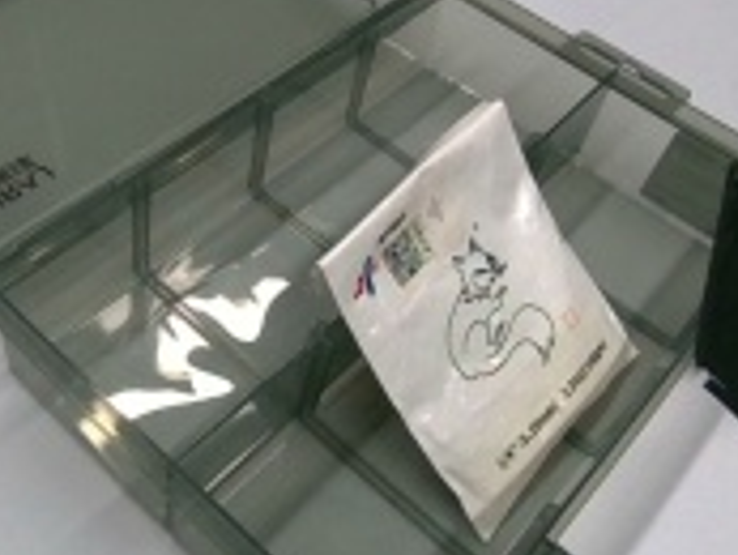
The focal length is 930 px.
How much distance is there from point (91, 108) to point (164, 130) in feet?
0.08

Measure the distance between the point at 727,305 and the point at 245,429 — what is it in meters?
0.14

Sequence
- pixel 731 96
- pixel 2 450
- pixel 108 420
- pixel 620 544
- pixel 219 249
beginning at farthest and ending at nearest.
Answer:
pixel 731 96, pixel 219 249, pixel 620 544, pixel 2 450, pixel 108 420

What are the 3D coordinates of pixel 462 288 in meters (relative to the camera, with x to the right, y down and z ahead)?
(0.023, 0.002, 0.243)

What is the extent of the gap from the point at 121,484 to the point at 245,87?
5.84 inches

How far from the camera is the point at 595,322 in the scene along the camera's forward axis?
0.27 metres

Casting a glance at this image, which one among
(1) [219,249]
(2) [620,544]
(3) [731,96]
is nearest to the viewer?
(2) [620,544]

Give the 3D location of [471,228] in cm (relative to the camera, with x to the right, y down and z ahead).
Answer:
(2.6, -1.3, 24.8)

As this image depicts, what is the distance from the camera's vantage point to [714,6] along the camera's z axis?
408 mm

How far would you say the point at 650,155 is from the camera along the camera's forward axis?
1.022 feet

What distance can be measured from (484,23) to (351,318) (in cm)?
14.5

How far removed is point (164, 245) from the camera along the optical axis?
26.8 cm

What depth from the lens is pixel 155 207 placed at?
0.26 meters

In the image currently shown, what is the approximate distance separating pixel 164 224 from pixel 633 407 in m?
0.14

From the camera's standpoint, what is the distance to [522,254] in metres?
0.26

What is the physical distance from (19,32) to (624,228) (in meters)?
0.22

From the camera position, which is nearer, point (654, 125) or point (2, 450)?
point (2, 450)

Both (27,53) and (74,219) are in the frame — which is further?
(27,53)

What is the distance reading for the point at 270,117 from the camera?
26.9cm

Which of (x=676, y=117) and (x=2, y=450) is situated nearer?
(x=2, y=450)

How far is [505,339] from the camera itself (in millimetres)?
249

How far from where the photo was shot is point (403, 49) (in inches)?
13.06

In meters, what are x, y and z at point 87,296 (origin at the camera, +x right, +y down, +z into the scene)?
(-0.079, 0.005, 0.253)
